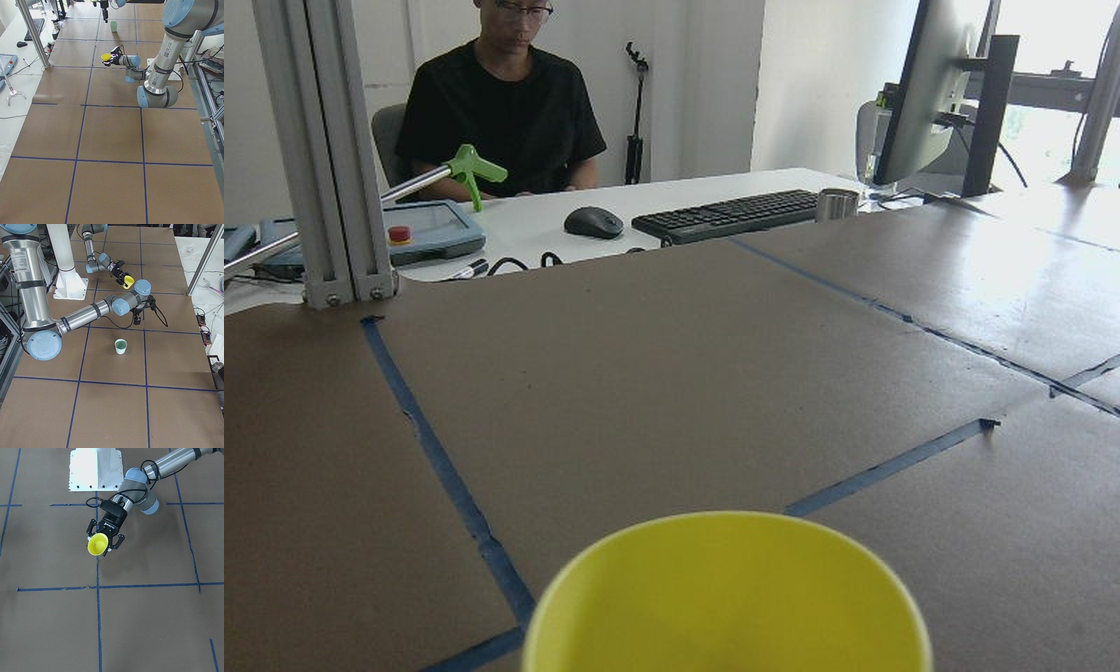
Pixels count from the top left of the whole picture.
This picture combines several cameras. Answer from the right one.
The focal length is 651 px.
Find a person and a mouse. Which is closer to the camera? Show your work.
Person: at (511, 105), depth ≈ 163.7 cm
Mouse: at (593, 221), depth ≈ 108.5 cm
Depths: 108.5 < 163.7
Answer: mouse
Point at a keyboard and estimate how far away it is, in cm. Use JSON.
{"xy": [735, 216], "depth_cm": 116.7}
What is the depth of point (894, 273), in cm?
67.7
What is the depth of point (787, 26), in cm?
216.2
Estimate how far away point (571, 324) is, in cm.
53.2
